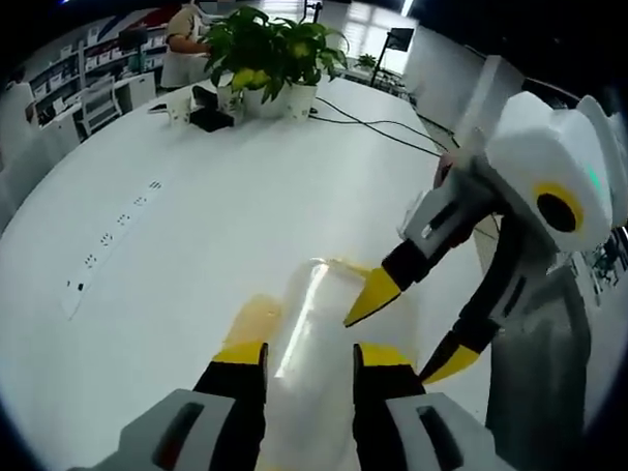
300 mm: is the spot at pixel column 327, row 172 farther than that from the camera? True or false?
true
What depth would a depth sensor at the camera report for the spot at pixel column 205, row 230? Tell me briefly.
It's about 260 mm away.
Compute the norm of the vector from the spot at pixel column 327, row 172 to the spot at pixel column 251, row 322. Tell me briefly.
That's roughly 294 mm.
